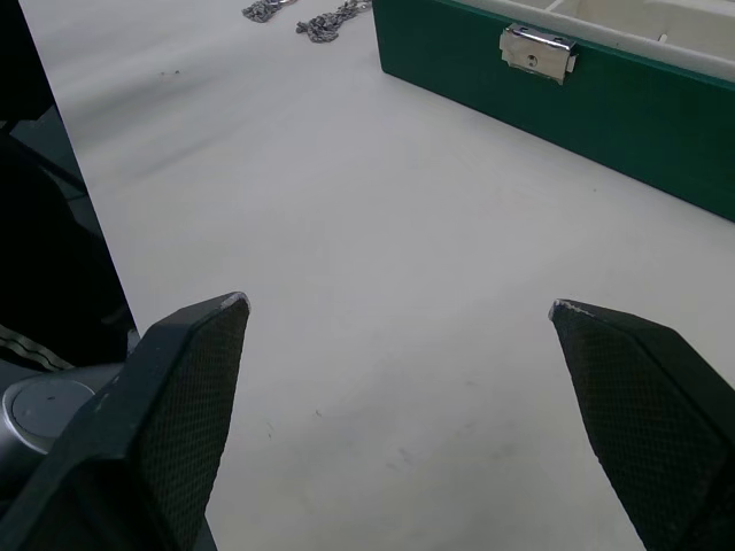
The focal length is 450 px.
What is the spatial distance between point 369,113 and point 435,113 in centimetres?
4.1

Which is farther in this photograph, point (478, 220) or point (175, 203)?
point (175, 203)

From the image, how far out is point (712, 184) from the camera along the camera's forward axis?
19.0 cm

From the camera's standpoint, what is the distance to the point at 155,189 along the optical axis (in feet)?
0.875

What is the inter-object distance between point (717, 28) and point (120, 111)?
374mm

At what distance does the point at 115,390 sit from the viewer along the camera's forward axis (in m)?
0.060

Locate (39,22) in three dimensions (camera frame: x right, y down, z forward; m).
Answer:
(-0.332, -0.255, 0.447)

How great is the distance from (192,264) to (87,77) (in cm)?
25.2

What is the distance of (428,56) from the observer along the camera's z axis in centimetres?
25.6

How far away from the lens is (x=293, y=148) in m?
0.266

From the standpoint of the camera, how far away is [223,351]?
0.084 meters

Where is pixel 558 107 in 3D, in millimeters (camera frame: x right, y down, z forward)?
(94, -82, 218)

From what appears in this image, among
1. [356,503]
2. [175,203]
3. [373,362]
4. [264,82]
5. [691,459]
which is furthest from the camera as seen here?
[264,82]

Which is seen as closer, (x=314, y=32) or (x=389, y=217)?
(x=389, y=217)

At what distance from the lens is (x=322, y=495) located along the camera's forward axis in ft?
0.499

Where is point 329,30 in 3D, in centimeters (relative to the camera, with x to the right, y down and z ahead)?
(-2.9, -18.6, 33.8)

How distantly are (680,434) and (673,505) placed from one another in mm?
11

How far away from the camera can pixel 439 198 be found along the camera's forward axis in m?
0.225

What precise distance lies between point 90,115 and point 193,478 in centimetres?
35.1

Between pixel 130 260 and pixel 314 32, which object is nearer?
pixel 130 260

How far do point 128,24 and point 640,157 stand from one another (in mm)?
443

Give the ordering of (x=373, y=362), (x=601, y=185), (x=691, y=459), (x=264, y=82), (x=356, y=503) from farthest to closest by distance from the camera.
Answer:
1. (x=264, y=82)
2. (x=601, y=185)
3. (x=373, y=362)
4. (x=356, y=503)
5. (x=691, y=459)

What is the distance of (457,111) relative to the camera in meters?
0.258
